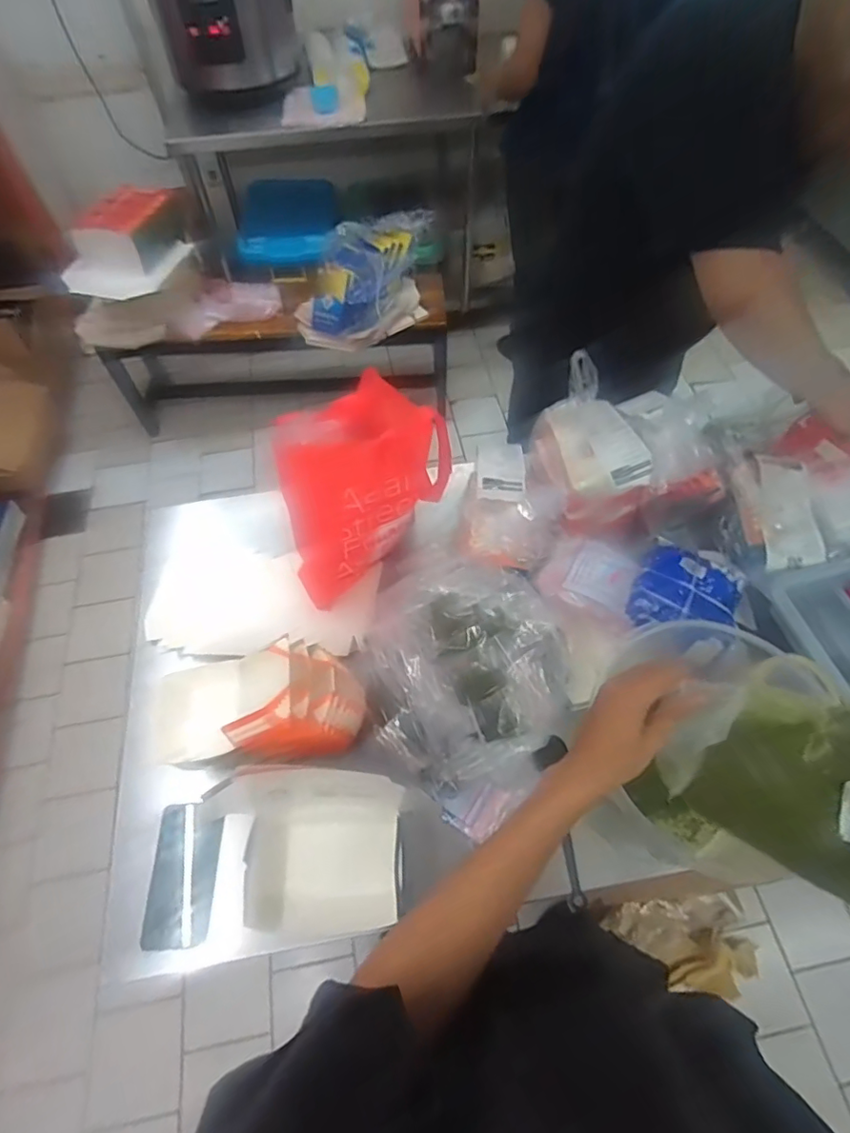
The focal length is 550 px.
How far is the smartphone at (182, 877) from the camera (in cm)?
68.5
